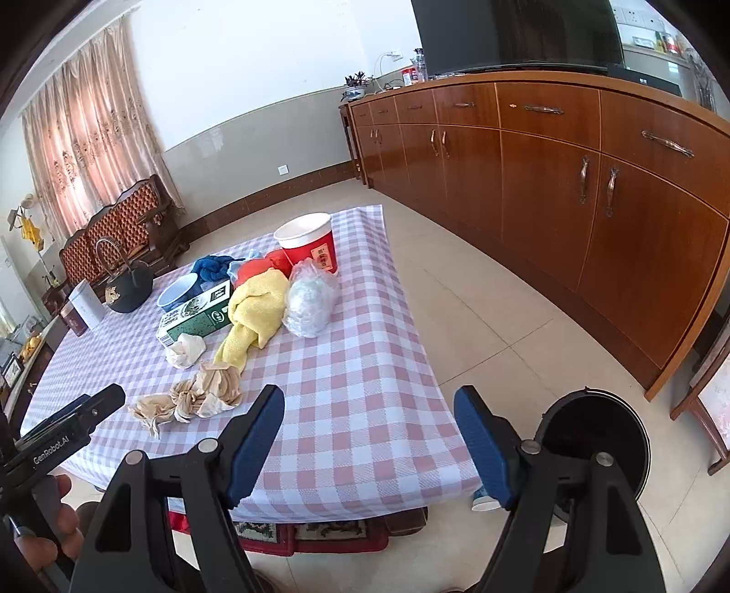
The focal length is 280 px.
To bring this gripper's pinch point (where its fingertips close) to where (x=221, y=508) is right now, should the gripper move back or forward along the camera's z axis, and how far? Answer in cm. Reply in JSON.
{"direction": "back", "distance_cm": 8.0}

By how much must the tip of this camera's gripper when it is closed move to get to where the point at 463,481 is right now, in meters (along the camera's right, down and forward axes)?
(0.066, 0.081, 0.034)

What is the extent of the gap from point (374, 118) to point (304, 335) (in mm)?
1767

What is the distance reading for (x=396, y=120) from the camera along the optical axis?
4.169 ft

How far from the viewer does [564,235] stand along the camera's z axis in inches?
26.26

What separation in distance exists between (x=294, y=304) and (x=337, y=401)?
0.10m

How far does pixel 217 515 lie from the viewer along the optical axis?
46 millimetres

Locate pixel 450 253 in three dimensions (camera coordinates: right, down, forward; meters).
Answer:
(0.367, -0.272, 1.199)

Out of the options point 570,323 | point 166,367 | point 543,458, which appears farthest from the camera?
point 570,323

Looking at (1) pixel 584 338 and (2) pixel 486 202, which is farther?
(2) pixel 486 202

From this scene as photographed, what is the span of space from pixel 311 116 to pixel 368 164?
2.761ft

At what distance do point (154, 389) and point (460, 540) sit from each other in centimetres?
61.3

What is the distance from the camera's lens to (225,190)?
87.89 inches

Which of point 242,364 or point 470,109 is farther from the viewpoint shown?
point 470,109

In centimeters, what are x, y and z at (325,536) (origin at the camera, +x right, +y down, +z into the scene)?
(-8.1, 41.9, 40.1)

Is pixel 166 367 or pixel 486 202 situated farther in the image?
pixel 486 202

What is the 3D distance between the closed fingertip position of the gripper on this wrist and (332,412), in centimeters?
10.3

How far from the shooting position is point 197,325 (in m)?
0.33

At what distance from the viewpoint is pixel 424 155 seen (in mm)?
1207

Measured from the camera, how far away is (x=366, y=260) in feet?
1.26

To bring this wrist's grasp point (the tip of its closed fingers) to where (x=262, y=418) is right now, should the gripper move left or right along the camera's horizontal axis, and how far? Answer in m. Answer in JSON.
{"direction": "left", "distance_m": 0.039}

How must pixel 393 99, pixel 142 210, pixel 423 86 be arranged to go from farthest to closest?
pixel 142 210 > pixel 393 99 > pixel 423 86

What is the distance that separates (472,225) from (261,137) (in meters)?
2.10

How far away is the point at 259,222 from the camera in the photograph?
2.15 metres

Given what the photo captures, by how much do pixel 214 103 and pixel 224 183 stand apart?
0.82 meters

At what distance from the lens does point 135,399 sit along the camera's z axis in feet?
0.90

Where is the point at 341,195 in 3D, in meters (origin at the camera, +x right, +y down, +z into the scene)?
(-0.228, -1.004, 2.210)
